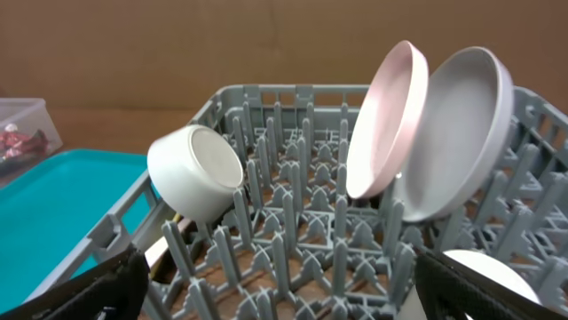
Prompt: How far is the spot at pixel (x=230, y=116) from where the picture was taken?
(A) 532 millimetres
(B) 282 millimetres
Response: A

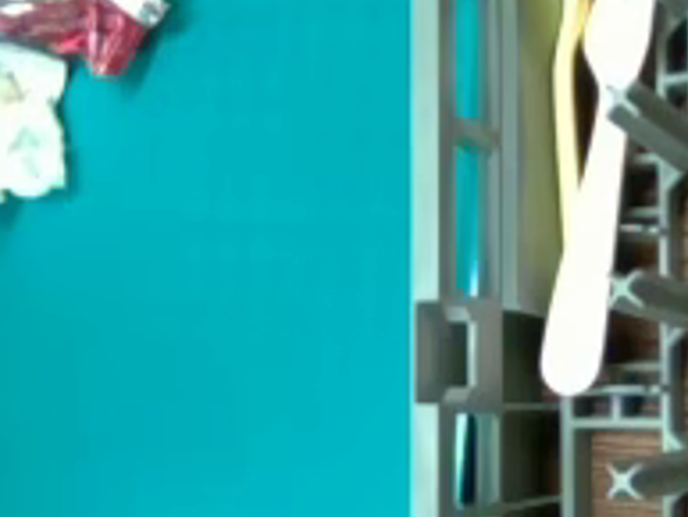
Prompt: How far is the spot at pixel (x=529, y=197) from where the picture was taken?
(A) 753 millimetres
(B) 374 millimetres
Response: B

